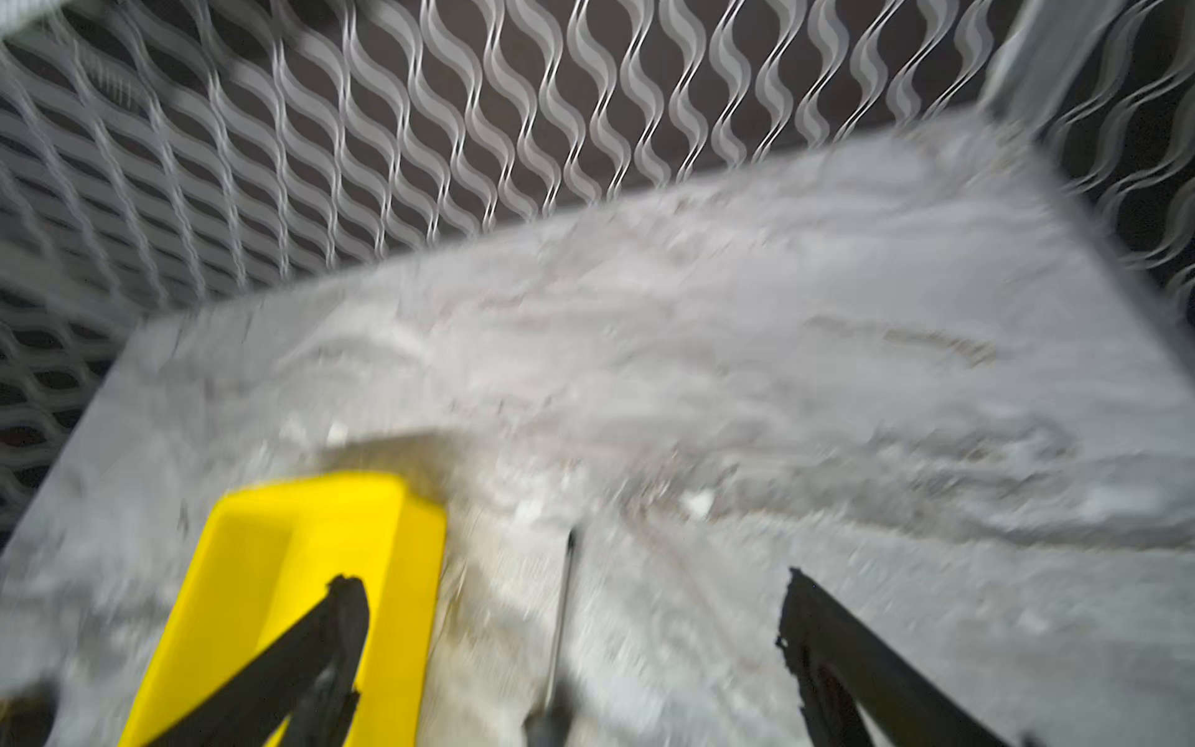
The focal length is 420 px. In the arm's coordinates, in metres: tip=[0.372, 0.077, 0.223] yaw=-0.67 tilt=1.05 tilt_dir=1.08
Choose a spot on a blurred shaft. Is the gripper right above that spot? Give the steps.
Blurred shaft: pixel (561, 620)
Spot straight below the gripper: (674, 626)
Offset right in the image ≈ -0.076 m
Offset up in the image ≈ 0.004 m
Image right, in the arm's axes = (cos(yaw), sin(yaw)) = (cos(-0.67), sin(-0.67)) = (0.784, -0.621)
Image up, in the arm's axes = (-sin(yaw), cos(yaw)) = (0.621, 0.784)
Move = offset right · image right + offset up · image up = -0.076 · (0.784, -0.621) + 0.004 · (0.621, 0.784) = (-0.057, 0.050) m
New position = tip + move = (0.372, 0.077) + (-0.057, 0.050) = (0.315, 0.127) m
Length of the move = √((-0.057)² + 0.050²) = 0.076 m
Lined up (within 0.02 m)? 0.076 ≥ 0.02, so no
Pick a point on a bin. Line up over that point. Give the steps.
Bin: pixel (259, 582)
Spot straight below the gripper: (674, 626)
Offset right in the image ≈ -0.333 m
Offset up in the image ≈ 0.032 m
Image right, in the arm's axes = (cos(yaw), sin(yaw)) = (cos(-0.67), sin(-0.67)) = (0.784, -0.621)
Image up, in the arm's axes = (-sin(yaw), cos(yaw)) = (0.621, 0.784)
Move = offset right · image right + offset up · image up = -0.333 · (0.784, -0.621) + 0.032 · (0.621, 0.784) = (-0.241, 0.232) m
New position = tip + move = (0.372, 0.077) + (-0.241, 0.232) = (0.131, 0.309) m
Length of the move = √((-0.241)² + 0.232²) = 0.335 m
Lined up to begin with (within 0.02 m)? 0.335 ≥ 0.02, so no
